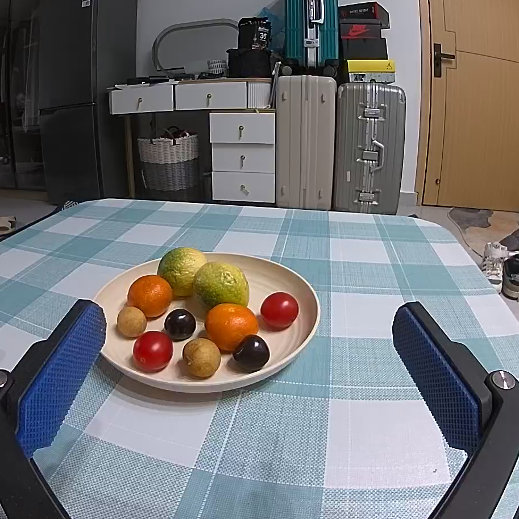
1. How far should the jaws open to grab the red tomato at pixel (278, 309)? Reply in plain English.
Something like 0.036 m.
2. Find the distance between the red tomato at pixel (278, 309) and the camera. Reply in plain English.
Its depth is about 0.328 m.
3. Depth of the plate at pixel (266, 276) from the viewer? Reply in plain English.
Estimated at 0.417 m.
